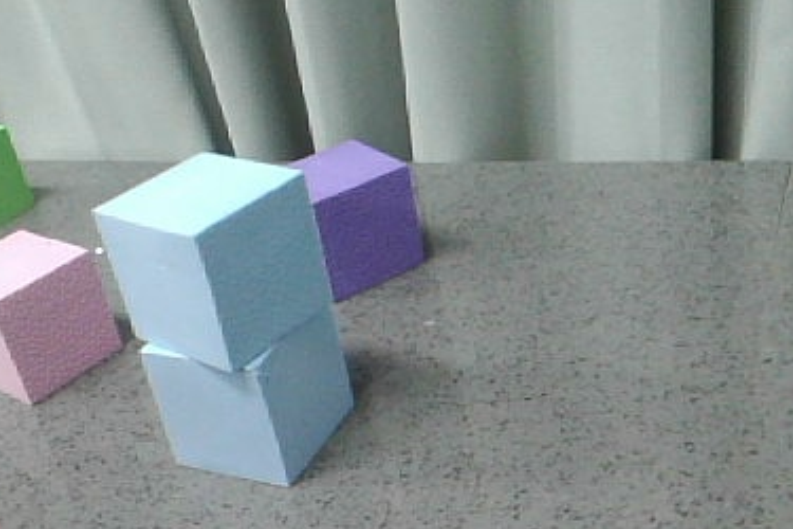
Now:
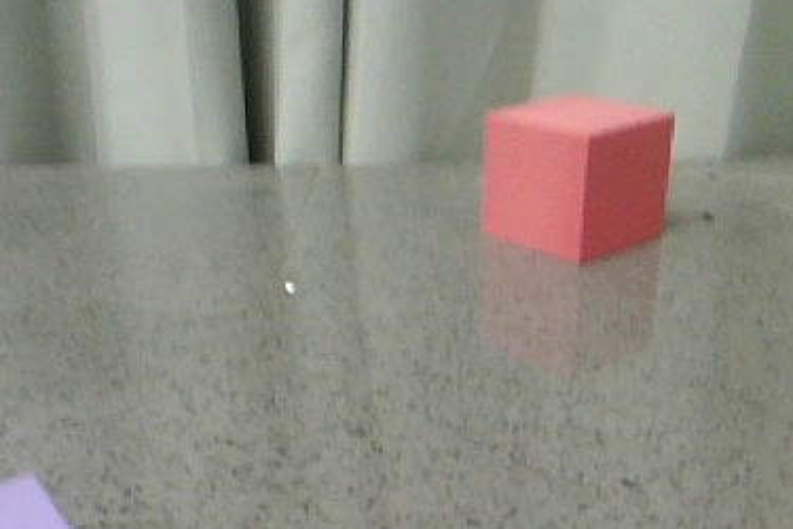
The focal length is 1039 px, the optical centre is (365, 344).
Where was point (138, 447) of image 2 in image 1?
out of view
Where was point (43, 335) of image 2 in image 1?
[536, 397]
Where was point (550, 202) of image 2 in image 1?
out of view
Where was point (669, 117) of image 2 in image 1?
out of view
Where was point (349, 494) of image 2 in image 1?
out of view
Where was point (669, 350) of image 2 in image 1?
out of view
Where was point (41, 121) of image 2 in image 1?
[507, 111]
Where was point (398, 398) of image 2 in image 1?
out of view
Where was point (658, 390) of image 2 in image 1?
out of view
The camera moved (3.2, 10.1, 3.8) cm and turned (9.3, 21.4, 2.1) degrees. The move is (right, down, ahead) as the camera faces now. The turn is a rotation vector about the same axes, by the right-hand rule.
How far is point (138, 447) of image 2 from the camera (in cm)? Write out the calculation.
Same point in image 1: out of view, so can't triangulate
Depth ≈ 32.8 cm
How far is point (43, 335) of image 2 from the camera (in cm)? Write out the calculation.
Same point in image 1: (536, 397)
Lens distortion: small
With the camera's turn undone = (536, 397) rotated by (-9.3, -21.4, -2.1) degrees = (147, 573)
Shift in y = 573 − 335 = 238 px
Pixels from centre = 573 − 344 = 229 px
Depth = (focal length × move down − pixels from centre × move ahead) ÷ shift = (1039 × 10.1 − 229 × 3.8) ÷ 238 = (10493.9 − 870.2) ÷ 238 = 9623.7 ÷ 238 = 40.4 cm
